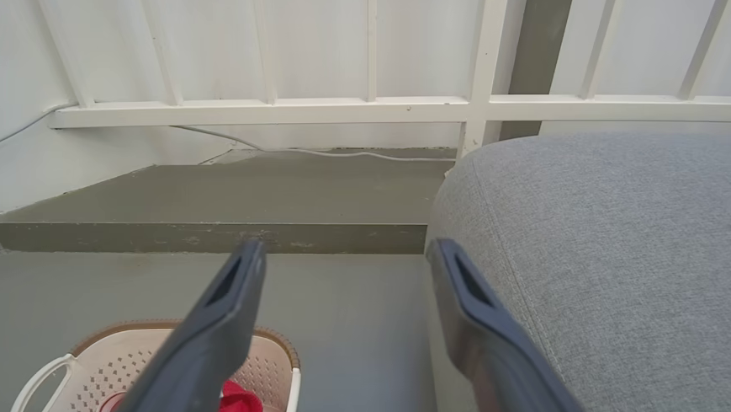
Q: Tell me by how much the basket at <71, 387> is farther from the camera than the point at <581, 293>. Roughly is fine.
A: 159 millimetres.
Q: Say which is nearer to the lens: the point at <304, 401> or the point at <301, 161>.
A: The point at <304, 401>.
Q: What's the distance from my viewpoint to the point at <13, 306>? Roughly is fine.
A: 702 millimetres.
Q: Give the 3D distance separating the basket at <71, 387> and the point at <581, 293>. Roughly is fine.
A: 547 millimetres.
